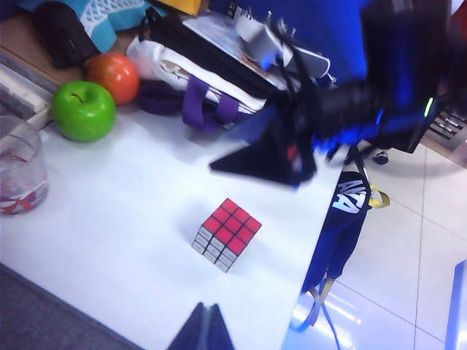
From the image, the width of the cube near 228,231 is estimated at 6 cm.
